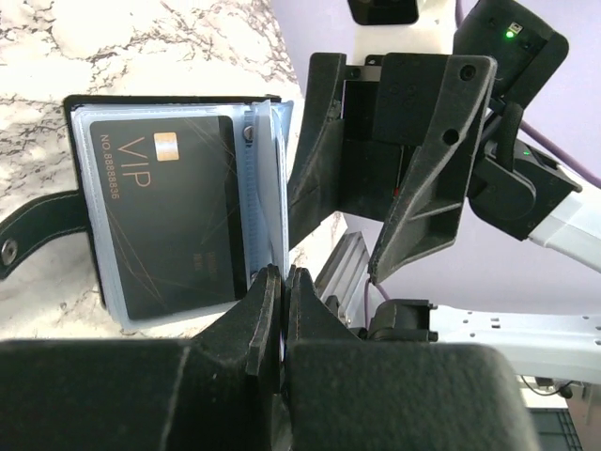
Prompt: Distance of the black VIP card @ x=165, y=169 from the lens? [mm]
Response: 145

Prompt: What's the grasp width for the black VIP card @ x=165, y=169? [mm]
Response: 51

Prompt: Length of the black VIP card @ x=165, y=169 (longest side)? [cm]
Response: 8.2

